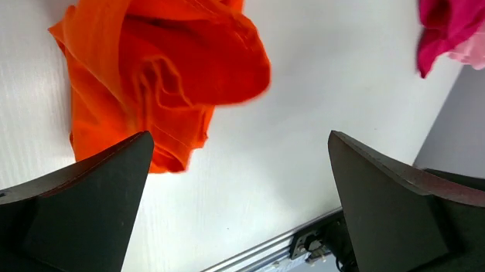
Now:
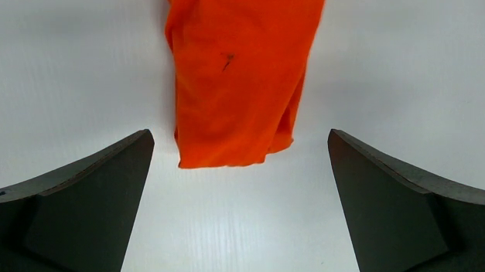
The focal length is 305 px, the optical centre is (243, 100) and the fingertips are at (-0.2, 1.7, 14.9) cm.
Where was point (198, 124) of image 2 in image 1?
[96, 140]
